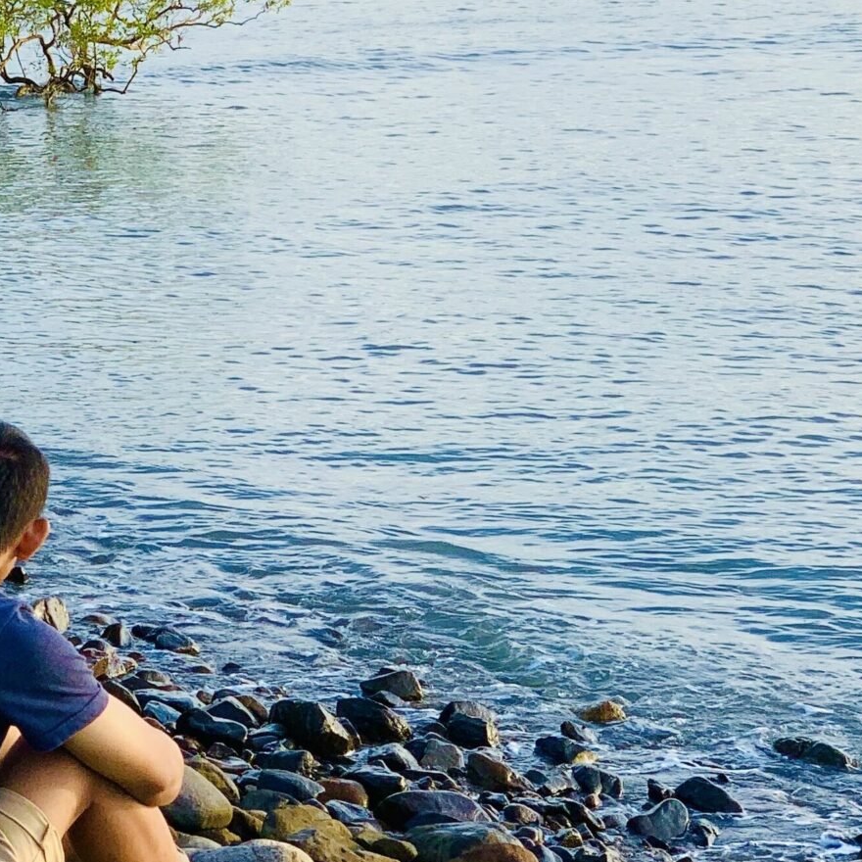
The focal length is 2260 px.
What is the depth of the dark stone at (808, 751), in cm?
978.1
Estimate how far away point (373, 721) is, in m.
9.84
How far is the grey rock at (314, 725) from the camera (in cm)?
955.5
